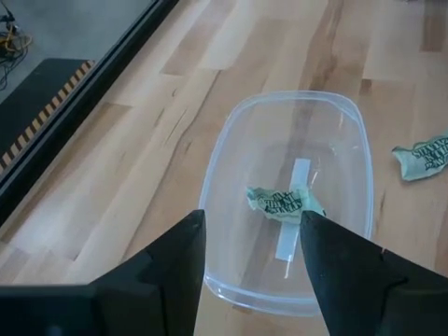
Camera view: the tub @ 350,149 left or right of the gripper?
Hmm, right.
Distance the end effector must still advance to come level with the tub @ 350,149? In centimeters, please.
13.1 cm along the approach axis.
